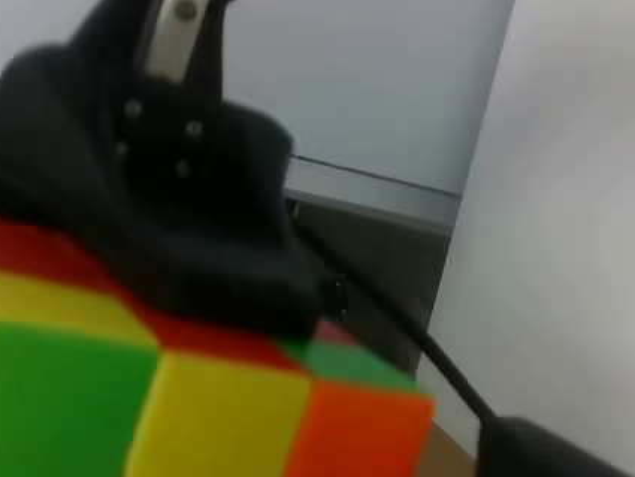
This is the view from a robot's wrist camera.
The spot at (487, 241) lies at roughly 35 inches from the camera.
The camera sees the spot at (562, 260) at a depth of 29 inches.
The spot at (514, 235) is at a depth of 33 inches.
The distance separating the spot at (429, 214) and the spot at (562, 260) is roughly 11 inches.
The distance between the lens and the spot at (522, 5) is 36 inches.
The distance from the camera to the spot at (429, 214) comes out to 39 inches.
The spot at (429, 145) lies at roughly 37 inches from the camera.
